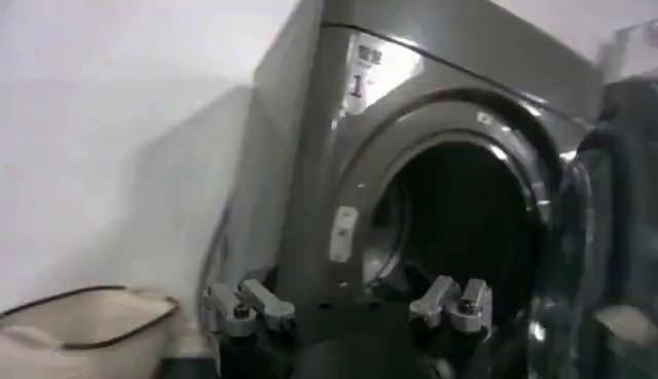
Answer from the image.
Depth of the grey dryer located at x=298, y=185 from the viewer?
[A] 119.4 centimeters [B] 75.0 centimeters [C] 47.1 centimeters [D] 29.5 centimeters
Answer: C
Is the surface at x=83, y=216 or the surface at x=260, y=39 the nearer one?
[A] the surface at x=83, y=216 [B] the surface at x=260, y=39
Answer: A
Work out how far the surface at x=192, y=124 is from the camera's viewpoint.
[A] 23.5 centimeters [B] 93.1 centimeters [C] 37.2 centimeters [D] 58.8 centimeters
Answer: B
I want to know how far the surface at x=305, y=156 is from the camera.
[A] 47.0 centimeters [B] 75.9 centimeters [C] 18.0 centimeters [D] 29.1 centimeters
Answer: A
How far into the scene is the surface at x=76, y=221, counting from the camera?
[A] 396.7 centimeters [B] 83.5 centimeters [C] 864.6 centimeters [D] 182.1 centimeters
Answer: B
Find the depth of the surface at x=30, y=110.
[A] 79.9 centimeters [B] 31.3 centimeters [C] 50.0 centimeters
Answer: A
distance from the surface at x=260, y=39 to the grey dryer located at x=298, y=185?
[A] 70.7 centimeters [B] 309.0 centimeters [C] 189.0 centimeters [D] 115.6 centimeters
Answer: A
